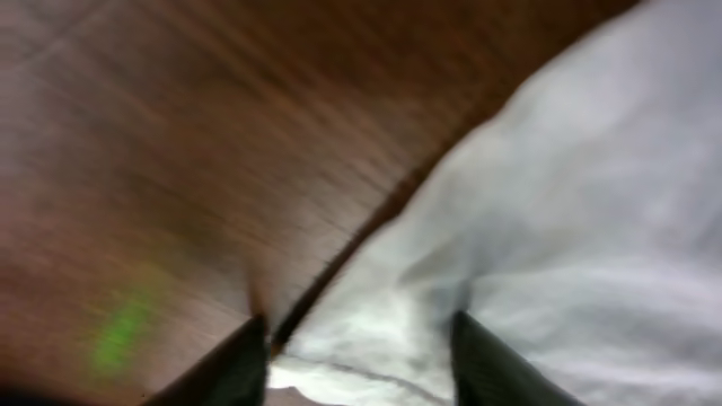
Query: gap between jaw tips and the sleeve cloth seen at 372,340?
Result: 0.6 centimeters.
